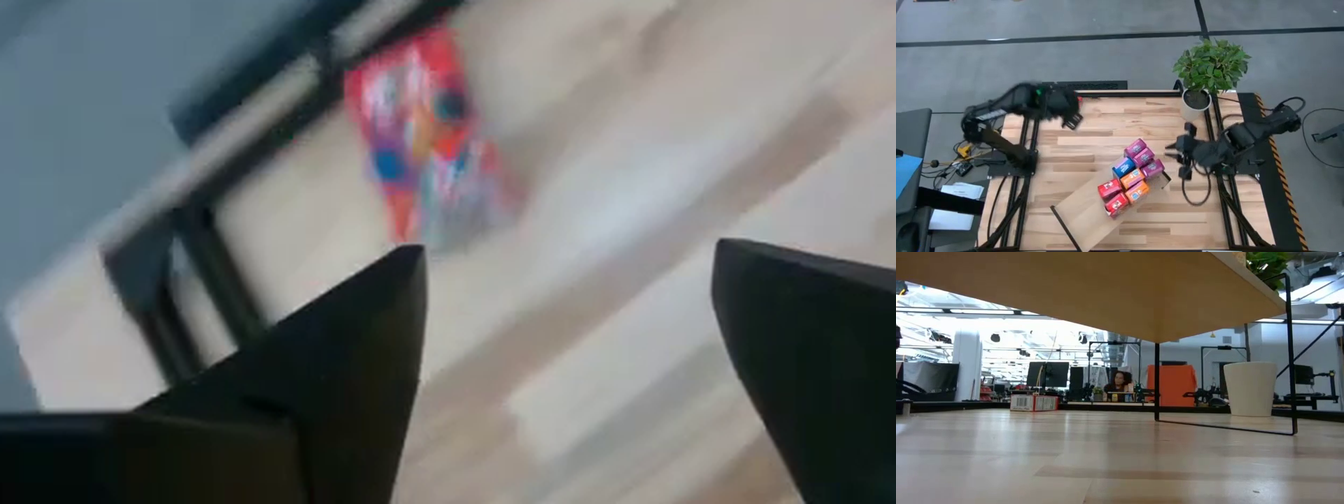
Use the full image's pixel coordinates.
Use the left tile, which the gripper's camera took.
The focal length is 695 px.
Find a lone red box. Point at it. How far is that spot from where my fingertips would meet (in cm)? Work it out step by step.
Where the fingertips would meet: at (568, 276), depth ≈ 11.0 cm
Lone red box: at (424, 148), depth ≈ 42.7 cm
Forward = object depth − fingertip depth = 42.7 − 11.0 = 31.7 cm
Right of the fingertips ≈ -5.9 cm
Down from the fingertips ≈ -2.3 cm
Straight-line distance = √(forward² + right² + down²) = √(31.7² + (-5.9)² + (-2.3)²) = 32.3 cm
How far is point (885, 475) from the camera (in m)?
0.066
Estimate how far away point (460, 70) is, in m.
0.484
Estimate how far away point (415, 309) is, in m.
0.099
